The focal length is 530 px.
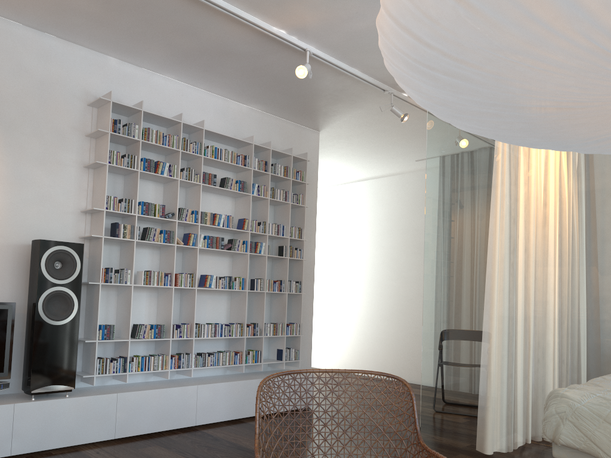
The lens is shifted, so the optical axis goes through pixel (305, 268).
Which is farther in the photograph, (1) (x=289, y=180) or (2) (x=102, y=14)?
(1) (x=289, y=180)

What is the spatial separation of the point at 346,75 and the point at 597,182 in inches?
93.1

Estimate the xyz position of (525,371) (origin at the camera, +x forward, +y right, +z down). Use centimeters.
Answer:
(249, 104, 48)

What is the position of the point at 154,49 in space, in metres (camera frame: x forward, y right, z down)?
(3.84, -1.10, -1.59)

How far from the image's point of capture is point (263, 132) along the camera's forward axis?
198 inches

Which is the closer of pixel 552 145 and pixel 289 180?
pixel 552 145

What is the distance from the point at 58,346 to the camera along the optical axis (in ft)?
11.0

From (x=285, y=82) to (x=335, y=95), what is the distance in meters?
0.49

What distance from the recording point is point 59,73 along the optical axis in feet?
12.2

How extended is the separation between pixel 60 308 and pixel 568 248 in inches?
118

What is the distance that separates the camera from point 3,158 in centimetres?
345

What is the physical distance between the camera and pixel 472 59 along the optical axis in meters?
1.04

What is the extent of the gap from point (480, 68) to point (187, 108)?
3.75 metres

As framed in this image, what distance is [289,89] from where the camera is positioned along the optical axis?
4.48 m

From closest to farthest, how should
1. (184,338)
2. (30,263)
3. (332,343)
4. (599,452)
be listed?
(599,452)
(30,263)
(184,338)
(332,343)

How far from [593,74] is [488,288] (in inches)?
69.0

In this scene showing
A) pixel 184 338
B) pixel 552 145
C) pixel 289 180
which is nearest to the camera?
pixel 552 145

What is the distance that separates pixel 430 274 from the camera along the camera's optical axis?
2.89 meters

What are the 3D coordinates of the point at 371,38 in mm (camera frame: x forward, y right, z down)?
(3560, 445, -1554)

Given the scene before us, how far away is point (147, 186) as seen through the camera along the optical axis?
4.17 meters

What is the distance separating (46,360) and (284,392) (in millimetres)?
1923

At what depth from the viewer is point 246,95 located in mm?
4643

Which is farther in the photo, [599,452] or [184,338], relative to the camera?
[184,338]
